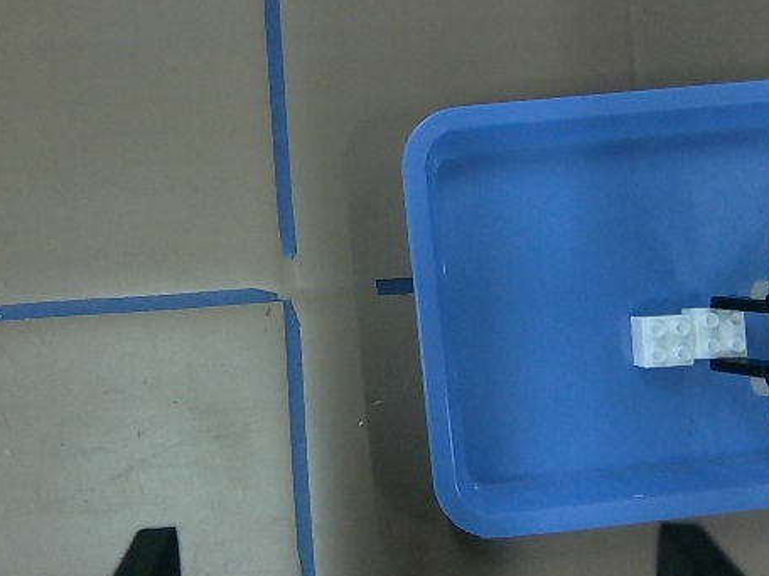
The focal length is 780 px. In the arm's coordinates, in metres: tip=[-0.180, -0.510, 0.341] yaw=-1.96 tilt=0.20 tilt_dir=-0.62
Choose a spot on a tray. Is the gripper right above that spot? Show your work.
Tray: at (569, 216)
Where the gripper would land: (363, 384)
Error right in the picture: about 0.137 m
Error up in the picture: about 0.107 m
Picture right, in the arm's axes = (cos(yaw), sin(yaw)) = (cos(-1.96), sin(-1.96)) = (-0.379, -0.925)
Picture up, in the arm's axes = (-sin(yaw), cos(yaw)) = (0.925, -0.379)
Move = error right * picture right + error up * picture up = 0.137 * (-0.379, -0.925) + 0.107 * (0.925, -0.379) = (0.047, -0.167) m
Target = tip + move = (-0.180, -0.510) + (0.047, -0.167) = (-0.133, -0.677) m
Distance to move = sqrt(0.047^2 + (-0.167)^2) = 0.173 m
Lined up (within 0.02 m)? 0.173 >= 0.02, so no
